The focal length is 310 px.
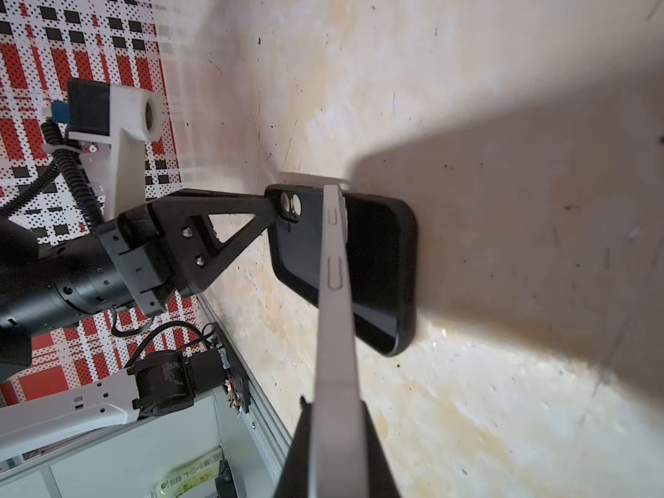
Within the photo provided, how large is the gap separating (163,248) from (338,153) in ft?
0.443

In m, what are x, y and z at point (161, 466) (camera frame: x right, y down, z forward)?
(-0.491, 0.588, 0.883)

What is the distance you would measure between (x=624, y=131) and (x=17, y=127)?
0.849 metres

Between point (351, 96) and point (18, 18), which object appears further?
point (18, 18)

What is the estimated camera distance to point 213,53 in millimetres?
330

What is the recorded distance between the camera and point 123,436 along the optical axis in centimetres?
81.1

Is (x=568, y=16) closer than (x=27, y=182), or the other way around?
(x=568, y=16)

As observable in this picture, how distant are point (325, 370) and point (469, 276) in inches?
2.91

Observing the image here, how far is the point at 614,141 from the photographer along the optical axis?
76mm

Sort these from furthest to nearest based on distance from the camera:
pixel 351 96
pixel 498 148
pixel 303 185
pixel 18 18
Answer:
pixel 18 18
pixel 303 185
pixel 351 96
pixel 498 148

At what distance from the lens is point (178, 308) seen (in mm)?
800

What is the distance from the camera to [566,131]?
8.4 cm

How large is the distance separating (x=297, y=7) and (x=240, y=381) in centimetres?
45.3

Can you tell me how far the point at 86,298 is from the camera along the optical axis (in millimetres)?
222

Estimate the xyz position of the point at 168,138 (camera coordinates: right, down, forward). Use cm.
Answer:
(-37.4, -23.6, 70.6)

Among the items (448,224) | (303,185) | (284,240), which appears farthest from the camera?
(284,240)

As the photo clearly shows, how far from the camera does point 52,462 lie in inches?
29.37

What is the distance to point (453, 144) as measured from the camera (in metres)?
0.113

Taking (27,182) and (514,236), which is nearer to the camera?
(514,236)

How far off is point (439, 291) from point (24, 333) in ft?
0.967

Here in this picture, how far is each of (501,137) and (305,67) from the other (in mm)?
132

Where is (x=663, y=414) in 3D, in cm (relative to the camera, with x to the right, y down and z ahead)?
(8.5, 4.0, 7.7)

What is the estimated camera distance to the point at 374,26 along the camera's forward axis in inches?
5.30
